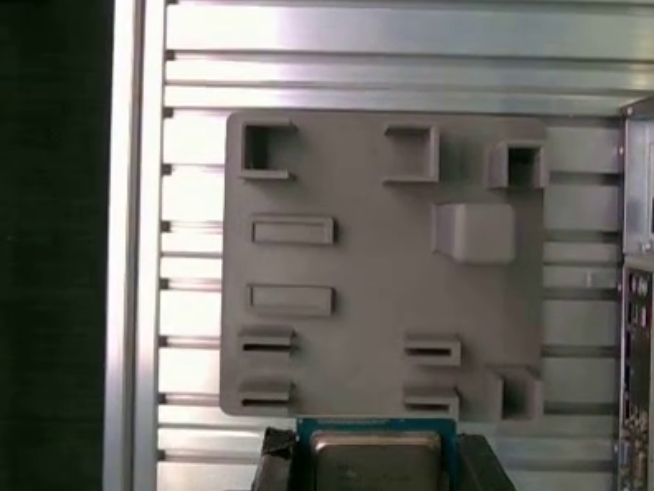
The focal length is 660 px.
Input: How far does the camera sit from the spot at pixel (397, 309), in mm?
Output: 446 mm
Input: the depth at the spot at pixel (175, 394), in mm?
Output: 466 mm
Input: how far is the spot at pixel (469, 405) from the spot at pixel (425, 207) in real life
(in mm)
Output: 137 mm
